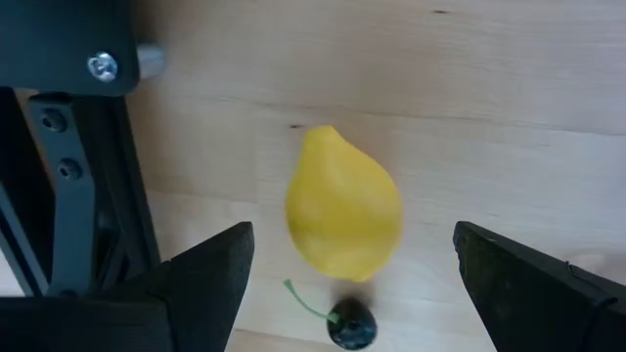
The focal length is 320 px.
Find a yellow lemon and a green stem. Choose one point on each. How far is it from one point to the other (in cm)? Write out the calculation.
Yellow lemon: at (344, 203), depth ≈ 11.3 cm
Green stem: at (331, 317), depth ≈ 16.3 cm
Gap across the image ≈ 6.2 cm
Depth gap = 16.3 − 11.3 = 5.0 cm
Distance = √(gap across the image² + depth gap²) = √(6.2² + 5.0²) = 8.0 cm
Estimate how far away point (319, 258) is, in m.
0.12
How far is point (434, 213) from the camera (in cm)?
14.2
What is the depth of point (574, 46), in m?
0.10
